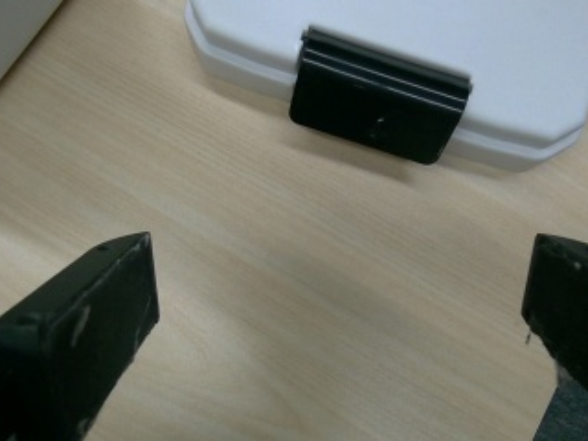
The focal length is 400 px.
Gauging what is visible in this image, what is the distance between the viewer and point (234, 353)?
17.2 centimetres

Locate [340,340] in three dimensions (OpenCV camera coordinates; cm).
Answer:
(2.0, 5.2, 17.3)

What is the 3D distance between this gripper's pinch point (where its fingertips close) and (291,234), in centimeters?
6.7

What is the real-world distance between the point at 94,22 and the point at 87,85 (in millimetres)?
31

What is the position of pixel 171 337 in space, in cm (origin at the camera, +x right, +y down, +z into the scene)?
(-5.2, 5.0, 17.2)

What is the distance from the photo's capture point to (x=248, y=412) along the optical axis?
0.553 feet

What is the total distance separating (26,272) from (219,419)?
0.343 feet

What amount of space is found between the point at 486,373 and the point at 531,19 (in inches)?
6.01

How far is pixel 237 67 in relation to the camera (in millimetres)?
171

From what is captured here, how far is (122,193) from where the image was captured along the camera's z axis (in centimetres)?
18.0

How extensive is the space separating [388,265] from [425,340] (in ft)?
0.119

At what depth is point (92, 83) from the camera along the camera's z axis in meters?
0.187

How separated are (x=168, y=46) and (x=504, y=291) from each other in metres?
0.192

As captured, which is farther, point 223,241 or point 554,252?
point 223,241

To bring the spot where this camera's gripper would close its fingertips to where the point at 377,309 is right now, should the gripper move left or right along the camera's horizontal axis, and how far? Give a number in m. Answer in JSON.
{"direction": "right", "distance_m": 0.025}

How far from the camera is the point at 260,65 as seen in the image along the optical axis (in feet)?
0.556

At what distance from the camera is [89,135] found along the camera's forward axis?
0.184m

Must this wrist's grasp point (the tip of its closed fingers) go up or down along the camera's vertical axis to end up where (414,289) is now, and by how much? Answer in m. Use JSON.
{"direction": "down", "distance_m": 0.024}

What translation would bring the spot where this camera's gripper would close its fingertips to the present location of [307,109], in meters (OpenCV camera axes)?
(-0.006, -0.053, 0.055)

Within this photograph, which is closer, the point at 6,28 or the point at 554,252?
the point at 554,252

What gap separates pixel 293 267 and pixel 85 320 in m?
0.115

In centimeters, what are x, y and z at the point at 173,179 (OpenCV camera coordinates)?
(-5.4, -1.9, 18.1)

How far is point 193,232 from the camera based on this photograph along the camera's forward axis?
17.8 cm

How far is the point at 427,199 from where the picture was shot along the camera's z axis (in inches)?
7.12
